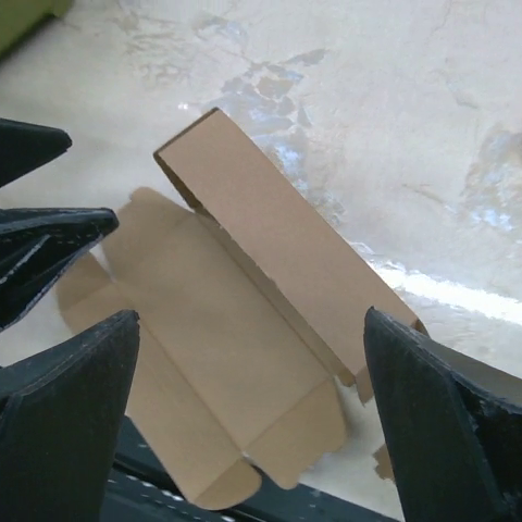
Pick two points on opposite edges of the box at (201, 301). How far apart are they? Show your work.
Physical span ≈ 25.6 cm
Edges: (118, 213), (339, 447)
Apparent span = √((339 − 118)² + (447 − 213)²) = 322 px
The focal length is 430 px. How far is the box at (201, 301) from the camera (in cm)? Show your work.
Depth = focal length × physical span ÷ apparent span = 430 × 25.6 ÷ 322 = 34.2 cm
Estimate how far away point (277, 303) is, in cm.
33.4
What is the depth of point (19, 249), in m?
0.200
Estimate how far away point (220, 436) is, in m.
0.326
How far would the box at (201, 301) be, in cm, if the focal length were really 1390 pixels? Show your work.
Depth = focal length × physical span ÷ apparent span = 1390 × 25.6 ÷ 322 = 110.5 cm
